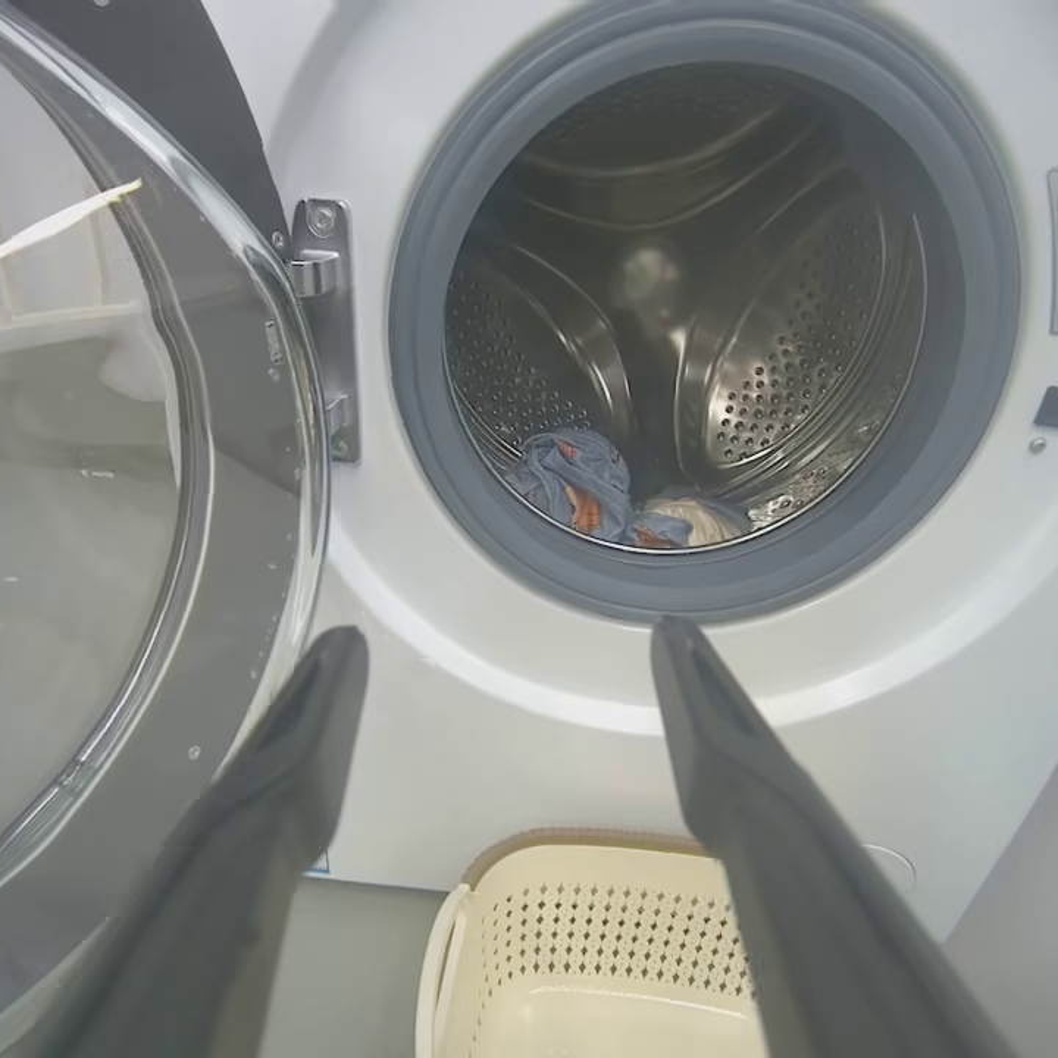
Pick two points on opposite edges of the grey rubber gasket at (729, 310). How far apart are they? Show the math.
Real span ≈ 33.2 cm
Endpoints: (391, 310), (1019, 310)
Span in the image = 1019 - 391 = 628 px
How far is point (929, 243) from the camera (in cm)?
37.3
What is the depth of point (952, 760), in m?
0.49
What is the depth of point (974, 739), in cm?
48.1
